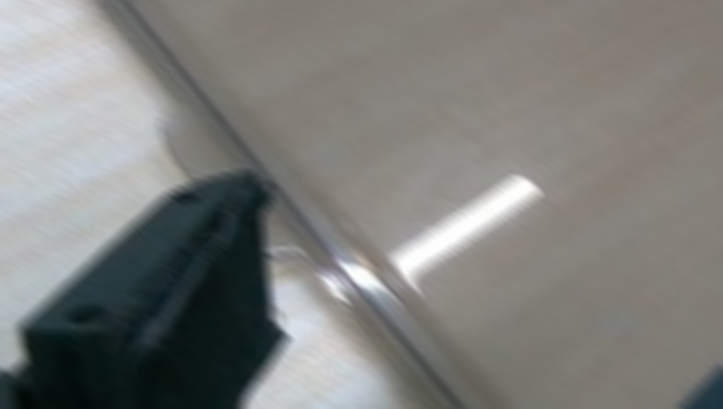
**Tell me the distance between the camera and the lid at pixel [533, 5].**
20.5 centimetres, roughly.

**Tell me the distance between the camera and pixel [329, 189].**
Estimated at 16.7 centimetres.

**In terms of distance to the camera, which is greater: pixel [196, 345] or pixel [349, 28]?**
Looks like pixel [349, 28].

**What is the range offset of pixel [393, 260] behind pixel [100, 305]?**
Pixel [393, 260] is farther by 8.9 centimetres.

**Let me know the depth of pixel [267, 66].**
18.4 centimetres, roughly.

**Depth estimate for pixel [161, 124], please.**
I'd estimate 17.2 centimetres.

